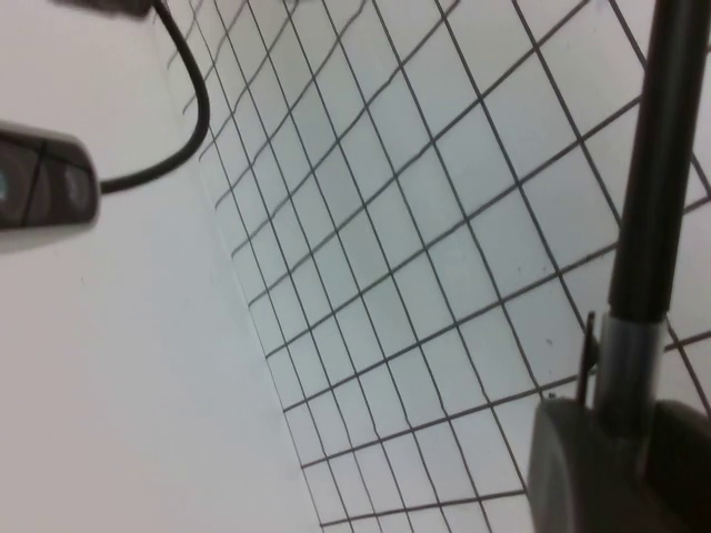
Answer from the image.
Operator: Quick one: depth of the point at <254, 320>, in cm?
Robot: 68.7 centimeters
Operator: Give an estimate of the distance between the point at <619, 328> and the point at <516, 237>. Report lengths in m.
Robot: 0.289 meters
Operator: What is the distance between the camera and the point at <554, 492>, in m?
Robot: 0.096 meters
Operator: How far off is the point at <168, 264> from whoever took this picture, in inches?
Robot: 25.4 inches
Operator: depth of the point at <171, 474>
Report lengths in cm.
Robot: 55.3 centimeters
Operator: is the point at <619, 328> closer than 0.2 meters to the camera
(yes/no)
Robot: yes
